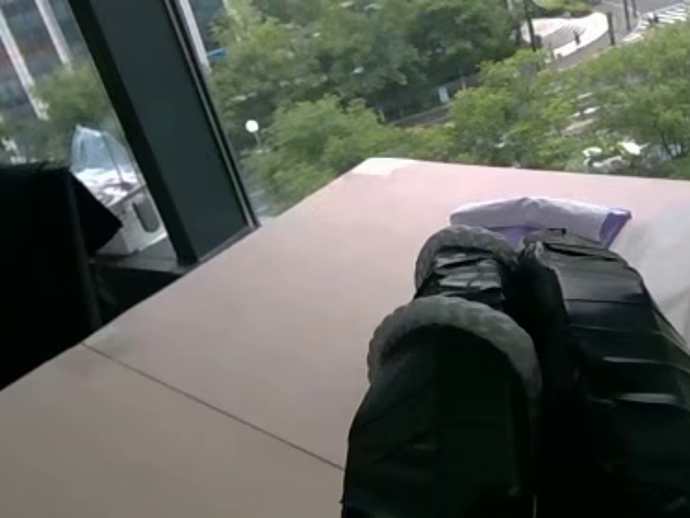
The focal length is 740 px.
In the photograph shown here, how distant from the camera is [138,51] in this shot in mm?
1107

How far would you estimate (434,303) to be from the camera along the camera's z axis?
7.0cm

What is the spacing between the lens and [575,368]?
0.203 ft

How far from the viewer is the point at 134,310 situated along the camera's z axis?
2.395 ft

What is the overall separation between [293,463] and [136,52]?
0.831 meters

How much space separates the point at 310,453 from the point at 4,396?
1.122ft

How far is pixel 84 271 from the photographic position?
945 millimetres

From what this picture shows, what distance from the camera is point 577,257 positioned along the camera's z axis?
79 mm

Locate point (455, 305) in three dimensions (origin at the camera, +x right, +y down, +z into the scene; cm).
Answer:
(1.0, 0.4, 6.9)

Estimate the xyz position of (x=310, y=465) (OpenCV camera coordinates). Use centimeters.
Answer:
(-1.8, 11.9, 44.1)

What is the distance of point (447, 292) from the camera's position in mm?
76

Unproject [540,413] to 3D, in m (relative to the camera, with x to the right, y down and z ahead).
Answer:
(0.017, 0.014, 0.065)

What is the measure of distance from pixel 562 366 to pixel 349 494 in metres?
0.021

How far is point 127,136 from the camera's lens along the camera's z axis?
1.131m

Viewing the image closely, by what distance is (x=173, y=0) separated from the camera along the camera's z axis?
1.127 metres
